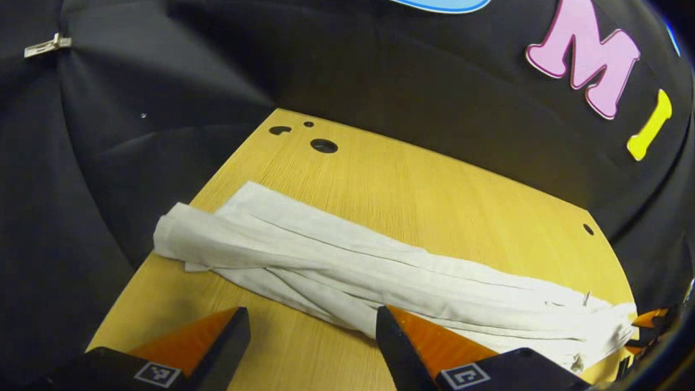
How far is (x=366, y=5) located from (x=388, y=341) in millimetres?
570

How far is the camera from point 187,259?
0.776ft

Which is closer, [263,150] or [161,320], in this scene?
[161,320]

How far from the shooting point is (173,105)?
489 millimetres

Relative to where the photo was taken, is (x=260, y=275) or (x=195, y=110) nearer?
(x=260, y=275)

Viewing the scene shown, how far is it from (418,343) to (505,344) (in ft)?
0.870

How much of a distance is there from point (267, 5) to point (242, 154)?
364mm

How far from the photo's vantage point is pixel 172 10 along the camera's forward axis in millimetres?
375

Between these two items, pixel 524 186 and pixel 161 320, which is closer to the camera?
pixel 161 320

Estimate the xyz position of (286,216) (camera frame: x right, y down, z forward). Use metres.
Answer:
(-0.080, 0.032, 0.349)

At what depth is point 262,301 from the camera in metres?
0.240

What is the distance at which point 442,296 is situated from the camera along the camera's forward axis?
0.295 m

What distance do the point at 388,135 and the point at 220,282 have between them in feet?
1.796

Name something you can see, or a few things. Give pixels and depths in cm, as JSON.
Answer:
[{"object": "wooden desk", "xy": [451, 203], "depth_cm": 51.2}]

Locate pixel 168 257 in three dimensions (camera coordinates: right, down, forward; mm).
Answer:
(-189, 78, 236)

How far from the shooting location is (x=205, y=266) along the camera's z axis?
242 mm

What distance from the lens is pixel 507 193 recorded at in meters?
0.630

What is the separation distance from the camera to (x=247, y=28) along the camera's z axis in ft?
1.472
